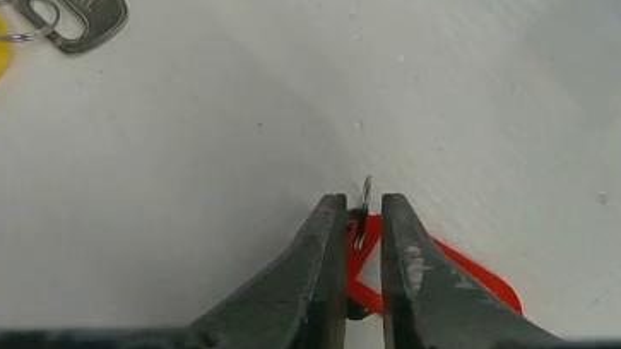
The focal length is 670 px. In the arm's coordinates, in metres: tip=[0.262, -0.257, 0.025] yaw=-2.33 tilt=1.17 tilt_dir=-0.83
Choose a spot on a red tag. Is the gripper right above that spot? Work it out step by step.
Red tag: at (360, 293)
Where the gripper would land: (356, 214)
Error right in the picture: about 0.001 m
Error up in the picture: about -0.018 m
Picture right, in the arm's axes = (cos(yaw), sin(yaw)) = (cos(-2.33), sin(-2.33)) = (-0.688, -0.725)
Picture up, in the arm's axes = (-sin(yaw), cos(yaw)) = (0.725, -0.688)
Move = error right * picture right + error up * picture up = 0.001 * (-0.688, -0.725) + (-0.018) * (0.725, -0.688) = (-0.014, 0.012) m
Target = tip + move = (0.262, -0.257) + (-0.014, 0.012) = (0.248, -0.245) m
Distance to move = sqrt((-0.014)^2 + 0.012^2) = 0.018 m
Lined up (within 0.02 m)? 0.018 < 0.02, so yes
